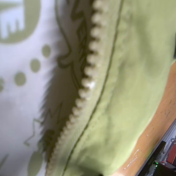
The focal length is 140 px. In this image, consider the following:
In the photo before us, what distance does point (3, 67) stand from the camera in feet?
0.148

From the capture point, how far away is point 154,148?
15.00 inches

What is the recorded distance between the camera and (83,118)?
67 millimetres

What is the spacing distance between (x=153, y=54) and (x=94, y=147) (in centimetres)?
6.2

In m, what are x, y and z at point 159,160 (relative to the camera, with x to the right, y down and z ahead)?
(0.193, 0.189, 0.407)

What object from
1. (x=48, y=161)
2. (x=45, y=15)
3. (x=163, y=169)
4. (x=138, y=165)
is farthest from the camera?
(x=163, y=169)

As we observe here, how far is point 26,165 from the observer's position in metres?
0.064

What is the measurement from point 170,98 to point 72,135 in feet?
1.054

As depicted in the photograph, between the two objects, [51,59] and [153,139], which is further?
[153,139]

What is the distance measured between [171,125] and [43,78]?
540 millimetres

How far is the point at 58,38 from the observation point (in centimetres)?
5.4

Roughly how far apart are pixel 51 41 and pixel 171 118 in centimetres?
47.4

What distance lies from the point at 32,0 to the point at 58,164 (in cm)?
6.5

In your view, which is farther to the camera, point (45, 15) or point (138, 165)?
point (138, 165)

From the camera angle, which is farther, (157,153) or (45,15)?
(157,153)

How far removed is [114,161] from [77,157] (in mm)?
43

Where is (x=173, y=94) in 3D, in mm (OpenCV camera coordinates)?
(183, 16, 342)

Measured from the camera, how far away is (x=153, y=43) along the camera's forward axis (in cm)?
8.7

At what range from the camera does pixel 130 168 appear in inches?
10.16

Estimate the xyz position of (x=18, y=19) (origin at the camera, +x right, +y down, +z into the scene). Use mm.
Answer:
(-22, -20, 44)

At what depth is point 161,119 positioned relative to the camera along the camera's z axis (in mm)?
327

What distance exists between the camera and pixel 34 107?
2.25 inches

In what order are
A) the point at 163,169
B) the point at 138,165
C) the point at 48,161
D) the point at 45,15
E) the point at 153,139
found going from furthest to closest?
the point at 163,169, the point at 153,139, the point at 138,165, the point at 48,161, the point at 45,15
